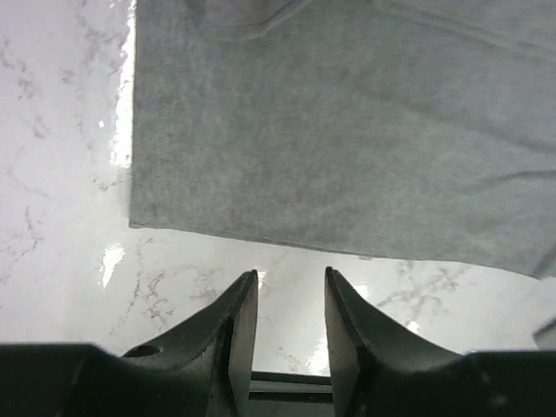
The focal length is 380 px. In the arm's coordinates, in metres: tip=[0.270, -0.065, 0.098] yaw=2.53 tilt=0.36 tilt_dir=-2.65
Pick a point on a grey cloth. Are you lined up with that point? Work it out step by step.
Grey cloth: at (398, 130)
Going straight down, the gripper lands at: (265, 185)
Error right in the picture ≈ 0.078 m
Error up in the picture ≈ 0.029 m
Picture right, in the arm's axes = (cos(yaw), sin(yaw)) = (cos(2.53), sin(2.53)) = (-0.819, 0.574)
Picture up, in the arm's axes = (-sin(yaw), cos(yaw)) = (-0.574, -0.819)
Move = error right * picture right + error up * picture up = 0.078 * (-0.819, 0.574) + 0.029 * (-0.574, -0.819) = (-0.081, 0.021) m
New position = tip + move = (0.270, -0.065) + (-0.081, 0.021) = (0.189, -0.044) m
Length of the move = sqrt((-0.081)^2 + 0.021^2) = 0.084 m
Lined up (within 0.02 m)? 0.084 >= 0.02, so no
